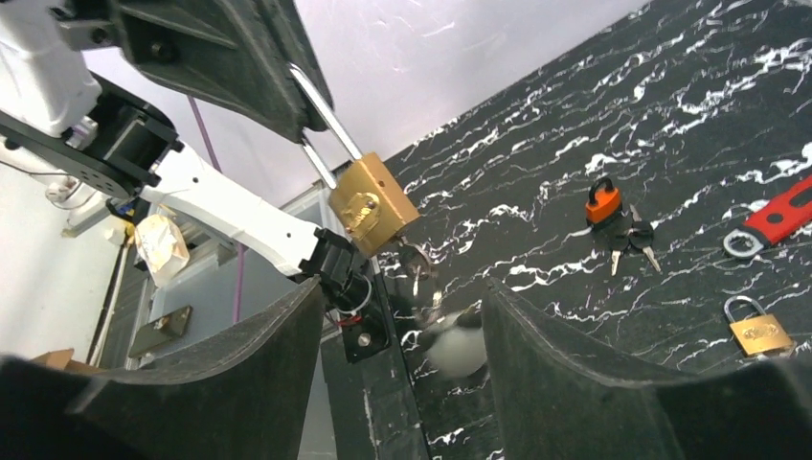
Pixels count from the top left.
(1) Along the approach axis, how far is the brass padlock located at [759, 334] ahead of the jaws (centimetres)? Answer in JSON.
Solution: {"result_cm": 8.8}
(2) Tell me the gap between the fingertips and the key located at [619, 241]. (Unit: centimetres) Answer in JSON.
Solution: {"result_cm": 43.5}
(3) how far left or right do the fingers have to go to be in line with the brass padlock located at [759, 334]
(Unit: centimetres) Answer in JSON. Use signs: + is right.
Solution: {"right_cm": 33.1}
